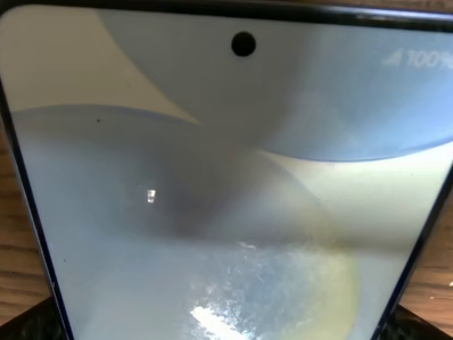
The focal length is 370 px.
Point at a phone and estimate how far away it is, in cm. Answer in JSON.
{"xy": [241, 133], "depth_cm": 5.8}
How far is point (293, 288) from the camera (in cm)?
7.5
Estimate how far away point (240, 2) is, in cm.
5.4
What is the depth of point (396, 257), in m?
0.073
